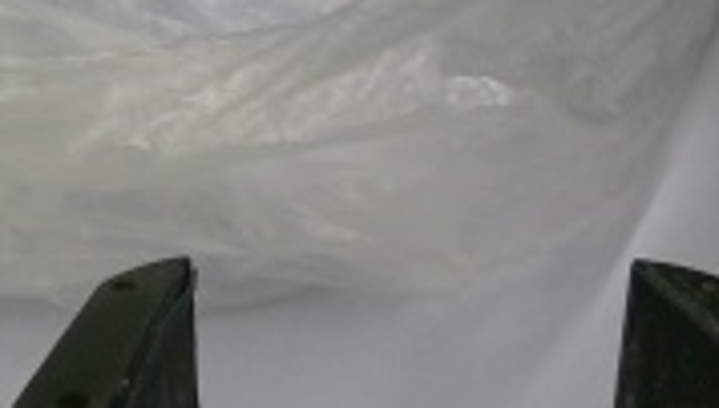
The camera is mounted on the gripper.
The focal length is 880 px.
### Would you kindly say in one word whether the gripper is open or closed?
Open

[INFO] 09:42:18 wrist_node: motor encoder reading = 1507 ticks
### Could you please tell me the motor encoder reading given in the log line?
The motor encoder reading is 1507 ticks.

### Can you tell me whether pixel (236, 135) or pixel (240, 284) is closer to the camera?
pixel (236, 135)

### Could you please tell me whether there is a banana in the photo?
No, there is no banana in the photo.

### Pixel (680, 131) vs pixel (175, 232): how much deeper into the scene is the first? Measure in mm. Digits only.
86

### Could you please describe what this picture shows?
A crinkled, translucent whitish plastic sheet or bag lies on a pale surface, with two dark gripper fingers visible at the lower corners.

